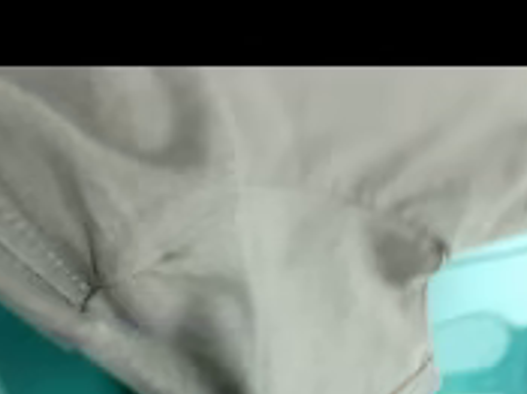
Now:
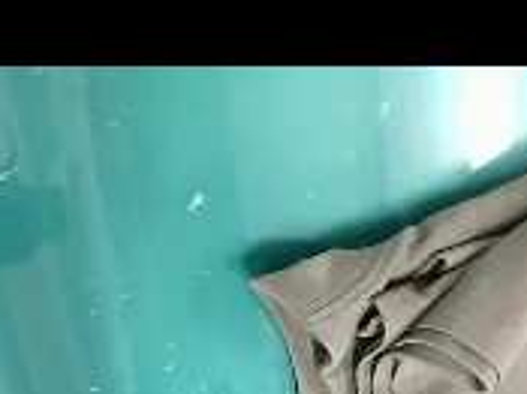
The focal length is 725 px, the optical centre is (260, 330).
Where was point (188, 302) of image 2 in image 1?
out of view
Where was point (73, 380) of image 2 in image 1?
out of view
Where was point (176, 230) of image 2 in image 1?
out of view
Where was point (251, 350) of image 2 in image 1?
out of view
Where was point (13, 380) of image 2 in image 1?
out of view
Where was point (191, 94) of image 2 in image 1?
out of view
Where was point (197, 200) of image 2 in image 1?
out of view
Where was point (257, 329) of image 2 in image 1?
out of view
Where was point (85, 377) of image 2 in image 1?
out of view
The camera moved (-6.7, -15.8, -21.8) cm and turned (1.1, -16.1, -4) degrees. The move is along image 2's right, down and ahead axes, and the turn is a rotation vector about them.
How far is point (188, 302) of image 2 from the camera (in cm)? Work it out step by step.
In image 1: out of view, so can't triangulate
Estimated depth ≈ 32.1 cm
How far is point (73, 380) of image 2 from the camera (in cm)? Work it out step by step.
In image 1: out of view, so can't triangulate
Estimated depth ≈ 31.1 cm
